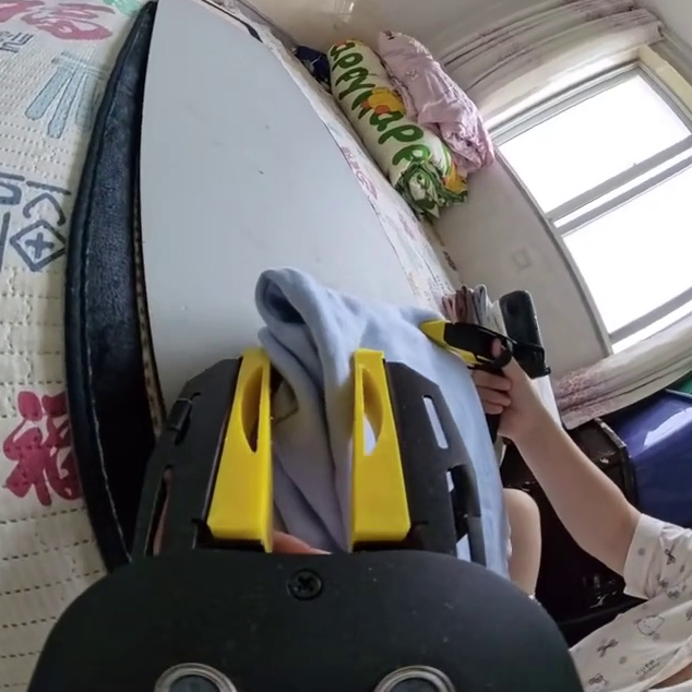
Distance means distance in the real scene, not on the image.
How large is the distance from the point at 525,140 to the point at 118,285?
279.8 centimetres

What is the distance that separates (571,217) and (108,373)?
249.4 cm

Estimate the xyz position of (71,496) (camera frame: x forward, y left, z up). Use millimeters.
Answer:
(100, 132, -75)

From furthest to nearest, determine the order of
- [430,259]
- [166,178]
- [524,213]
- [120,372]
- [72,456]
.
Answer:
[524,213] → [430,259] → [166,178] → [120,372] → [72,456]

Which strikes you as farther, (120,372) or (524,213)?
(524,213)

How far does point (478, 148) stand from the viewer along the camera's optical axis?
1512 mm

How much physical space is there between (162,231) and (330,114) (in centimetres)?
133.6

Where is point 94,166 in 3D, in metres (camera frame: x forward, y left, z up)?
(0.163, 0.194, 0.144)

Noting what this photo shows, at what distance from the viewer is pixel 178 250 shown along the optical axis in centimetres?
20.1

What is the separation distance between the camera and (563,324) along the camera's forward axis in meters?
1.58

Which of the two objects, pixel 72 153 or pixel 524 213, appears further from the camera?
pixel 524 213

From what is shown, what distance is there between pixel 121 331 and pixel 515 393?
1.239 feet

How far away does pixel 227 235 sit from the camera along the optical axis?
9.95 inches

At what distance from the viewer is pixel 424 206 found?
1.75m

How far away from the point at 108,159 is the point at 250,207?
0.507 ft

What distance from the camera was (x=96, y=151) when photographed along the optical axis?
0.549 feet

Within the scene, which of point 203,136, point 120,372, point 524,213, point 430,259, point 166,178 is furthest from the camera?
point 524,213

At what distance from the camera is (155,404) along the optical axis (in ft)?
0.50

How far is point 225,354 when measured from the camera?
0.669 feet

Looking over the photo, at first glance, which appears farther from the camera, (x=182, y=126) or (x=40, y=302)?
(x=182, y=126)

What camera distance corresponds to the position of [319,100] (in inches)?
44.01

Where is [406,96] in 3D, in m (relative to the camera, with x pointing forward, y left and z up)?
(1.338, -0.368, 1.354)

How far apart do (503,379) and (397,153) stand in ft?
4.67
